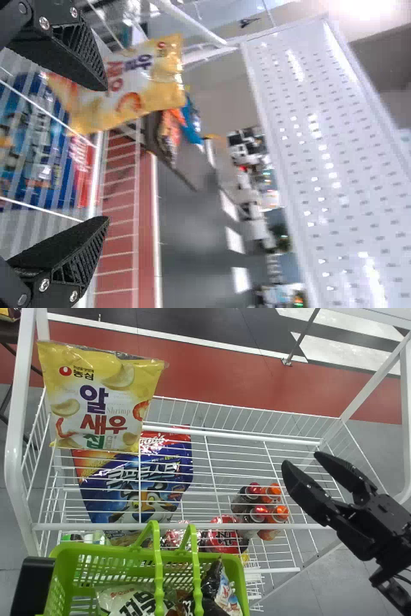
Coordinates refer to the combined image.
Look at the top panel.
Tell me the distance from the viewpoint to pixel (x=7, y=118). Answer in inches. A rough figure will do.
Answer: 18 inches
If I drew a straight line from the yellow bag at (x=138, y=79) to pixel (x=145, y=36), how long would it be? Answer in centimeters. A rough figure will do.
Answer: 207 centimeters
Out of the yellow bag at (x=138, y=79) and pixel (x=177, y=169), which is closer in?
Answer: the yellow bag at (x=138, y=79)
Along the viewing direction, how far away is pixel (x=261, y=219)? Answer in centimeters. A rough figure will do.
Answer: 818 centimeters
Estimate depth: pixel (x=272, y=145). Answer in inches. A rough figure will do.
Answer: 17 inches
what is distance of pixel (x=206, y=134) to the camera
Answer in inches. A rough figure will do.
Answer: 100 inches
